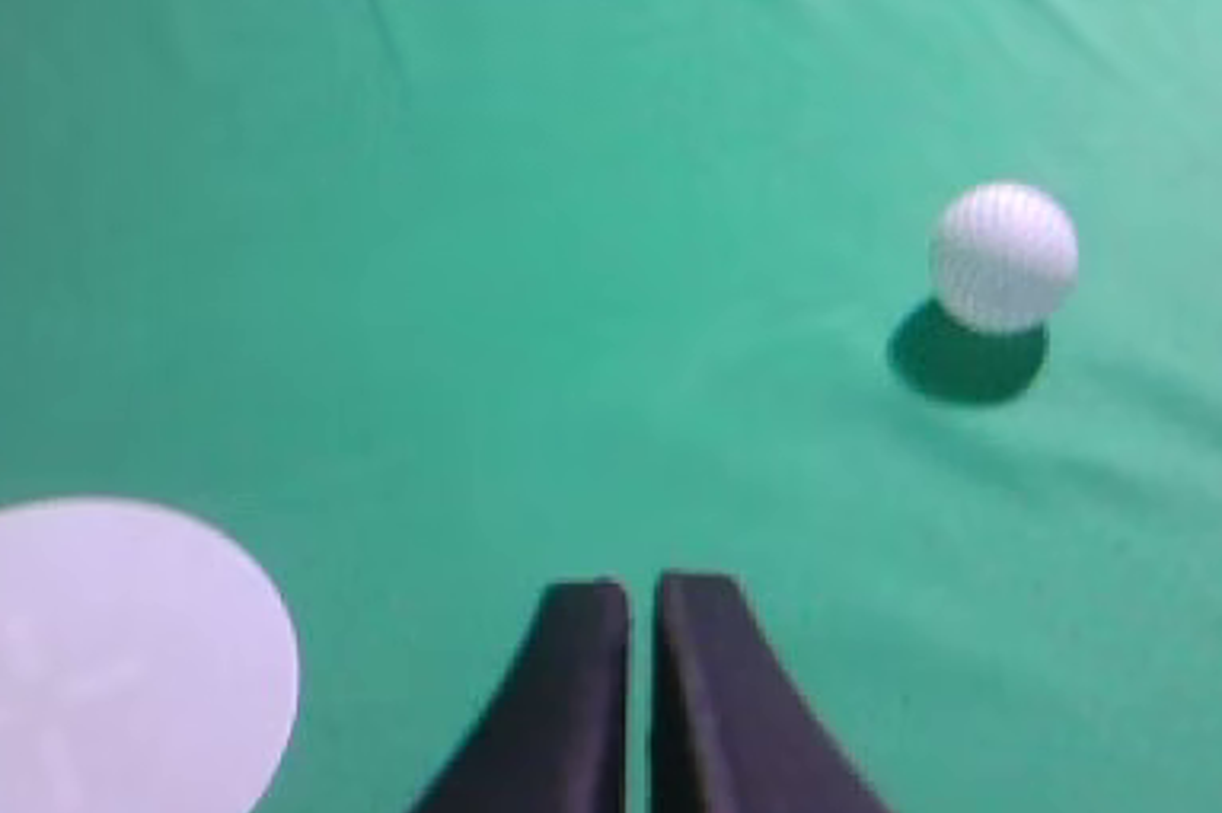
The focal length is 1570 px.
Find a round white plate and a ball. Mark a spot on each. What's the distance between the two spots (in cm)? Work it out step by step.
Round white plate: at (33, 722), depth ≈ 36.7 cm
Ball: at (1006, 250), depth ≈ 41.6 cm
Difference in the image plane ≈ 26.3 cm
Depth difference = 41.6 - 36.7 = 4.9 cm
Straight-line distance = √(difference in the image plane² + depth difference²) = √(26.3² + 4.9²) = 26.8 cm
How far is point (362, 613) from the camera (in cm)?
39.0
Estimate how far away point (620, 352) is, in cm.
44.8
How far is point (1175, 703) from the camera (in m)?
0.35
